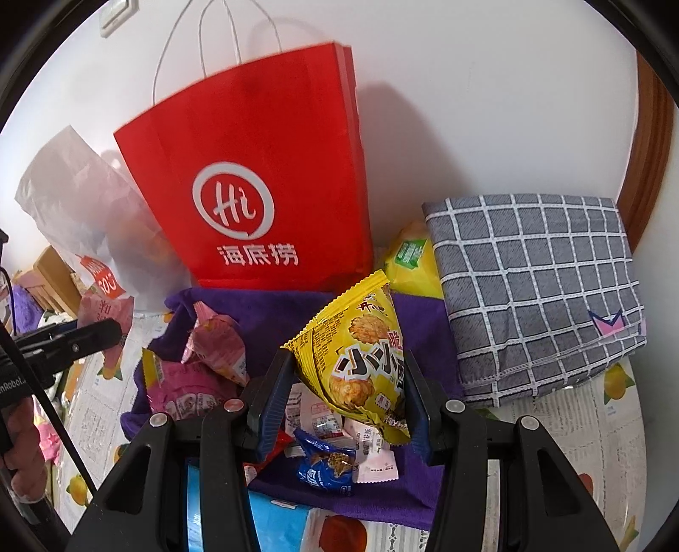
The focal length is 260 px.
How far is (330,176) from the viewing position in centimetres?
18.8

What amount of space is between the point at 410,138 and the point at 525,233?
0.180 metres

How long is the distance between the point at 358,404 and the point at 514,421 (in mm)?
221

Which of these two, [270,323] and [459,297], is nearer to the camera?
[459,297]

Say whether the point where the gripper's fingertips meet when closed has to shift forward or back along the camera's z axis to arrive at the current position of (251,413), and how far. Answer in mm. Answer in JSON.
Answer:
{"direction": "back", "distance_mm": 57}

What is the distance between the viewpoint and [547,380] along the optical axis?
182 mm

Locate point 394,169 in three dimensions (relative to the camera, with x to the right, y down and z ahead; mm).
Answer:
(63, -151, 303)

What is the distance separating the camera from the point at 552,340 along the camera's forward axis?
205 millimetres

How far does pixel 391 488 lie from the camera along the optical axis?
0.551ft

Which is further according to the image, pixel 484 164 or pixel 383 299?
pixel 484 164

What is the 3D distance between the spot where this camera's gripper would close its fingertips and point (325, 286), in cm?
16.1

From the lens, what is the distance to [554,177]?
26.0cm

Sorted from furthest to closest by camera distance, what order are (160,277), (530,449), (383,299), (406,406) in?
(160,277) > (383,299) > (406,406) > (530,449)

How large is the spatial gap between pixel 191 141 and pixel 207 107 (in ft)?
0.112

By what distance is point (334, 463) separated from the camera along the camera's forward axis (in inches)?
6.81

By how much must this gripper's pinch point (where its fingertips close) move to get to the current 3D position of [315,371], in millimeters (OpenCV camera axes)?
(-12, -6, -37)

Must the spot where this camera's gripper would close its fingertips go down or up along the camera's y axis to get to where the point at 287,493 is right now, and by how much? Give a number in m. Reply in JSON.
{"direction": "down", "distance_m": 0.125}

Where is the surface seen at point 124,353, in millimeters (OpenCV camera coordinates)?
(-352, 104, 296)

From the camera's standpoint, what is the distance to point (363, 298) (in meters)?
0.120

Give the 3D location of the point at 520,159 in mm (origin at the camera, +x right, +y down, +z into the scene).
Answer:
(233, -172, 259)

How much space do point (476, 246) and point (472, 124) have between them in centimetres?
15.3

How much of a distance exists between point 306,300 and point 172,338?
0.605 ft

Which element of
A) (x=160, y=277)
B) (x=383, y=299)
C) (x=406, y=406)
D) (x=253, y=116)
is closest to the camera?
(x=406, y=406)

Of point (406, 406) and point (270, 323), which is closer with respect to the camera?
point (406, 406)

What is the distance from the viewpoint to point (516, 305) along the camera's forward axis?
229mm

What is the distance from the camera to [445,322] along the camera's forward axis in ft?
0.797

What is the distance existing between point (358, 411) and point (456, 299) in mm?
191
